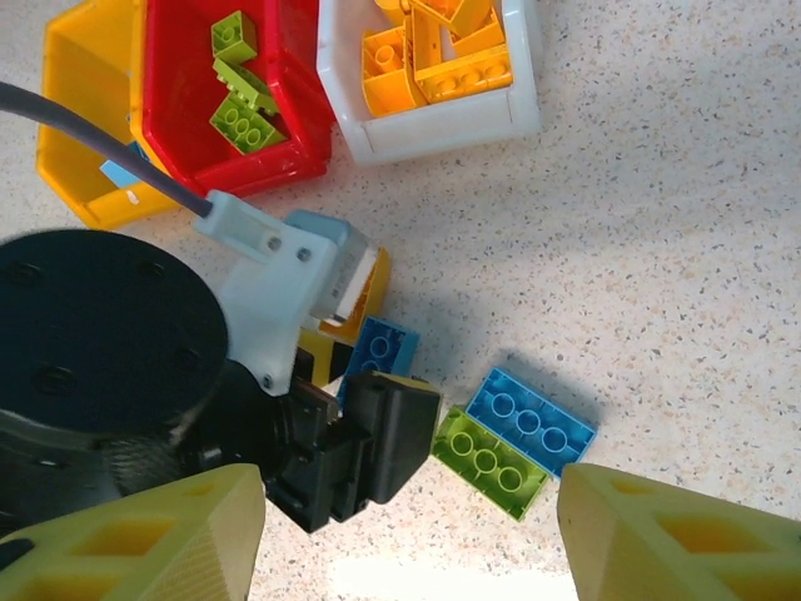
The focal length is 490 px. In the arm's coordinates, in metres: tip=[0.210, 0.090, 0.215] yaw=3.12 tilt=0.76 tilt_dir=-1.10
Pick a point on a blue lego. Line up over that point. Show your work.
Blue lego: pixel (555, 438)
Where the gripper would land: (550, 432)
Error right in the picture ≈ 0.002 m
Error up in the picture ≈ -0.003 m
Picture right, in the arm's axes = (cos(yaw), sin(yaw)) = (cos(3.12), sin(3.12)) = (-1.000, 0.022)
Picture up, in the arm's axes = (-sin(yaw), cos(yaw)) = (-0.022, -1.000)
Move = error right × picture right + error up × picture up = 0.002 × (-1.000, 0.022) + (-0.003) × (-0.022, -1.000) = (-0.002, 0.003) m
New position = tip + move = (0.210, 0.090) + (-0.002, 0.003) = (0.208, 0.093) m
Length of the move = √((-0.002)² + 0.003²) = 0.004 m
Already lined up (within 0.02 m)? 0.004 < 0.02, so yes
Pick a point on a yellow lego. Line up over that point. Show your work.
Yellow lego: pixel (388, 74)
Where the gripper would land: (550, 432)
Error right in the picture ≈ -0.080 m
Error up in the picture ≈ 0.218 m
Picture right, in the arm's axes = (cos(yaw), sin(yaw)) = (cos(3.12), sin(3.12)) = (-1.000, 0.022)
Picture up, in the arm's axes = (-sin(yaw), cos(yaw)) = (-0.022, -1.000)
Move = error right × picture right + error up × picture up = -0.080 × (-1.000, 0.022) + 0.218 × (-0.022, -1.000) = (0.075, -0.220) m
New position = tip + move = (0.210, 0.090) + (0.075, -0.220) = (0.285, -0.130) m
Length of the move = √(0.075² + (-0.220)²) = 0.232 m
Already lined up (within 0.02 m)? 0.232 ≥ 0.02, so no
